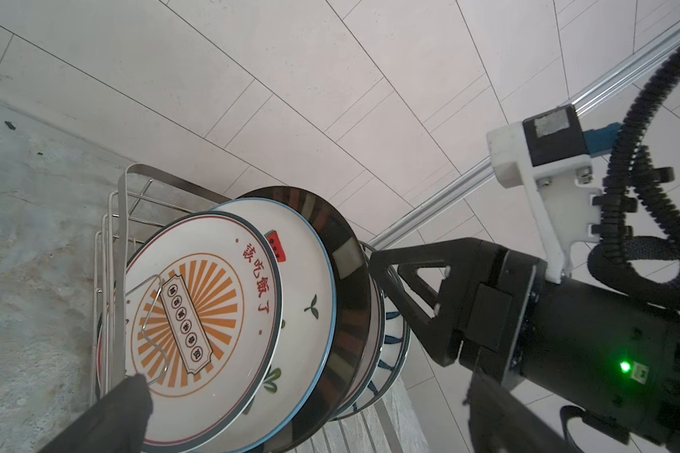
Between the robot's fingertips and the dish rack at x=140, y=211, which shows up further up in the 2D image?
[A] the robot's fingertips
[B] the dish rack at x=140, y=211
[B]
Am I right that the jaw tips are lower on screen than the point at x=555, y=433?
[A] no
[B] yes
[A]
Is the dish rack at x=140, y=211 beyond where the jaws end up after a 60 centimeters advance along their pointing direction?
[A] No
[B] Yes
[A]
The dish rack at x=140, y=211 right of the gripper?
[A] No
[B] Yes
[A]
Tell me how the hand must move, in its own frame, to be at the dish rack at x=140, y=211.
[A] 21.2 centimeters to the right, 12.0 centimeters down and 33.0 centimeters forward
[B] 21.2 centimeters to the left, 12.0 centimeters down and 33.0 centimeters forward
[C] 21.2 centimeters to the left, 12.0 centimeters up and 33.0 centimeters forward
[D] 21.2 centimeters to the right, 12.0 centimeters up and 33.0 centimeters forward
[B]
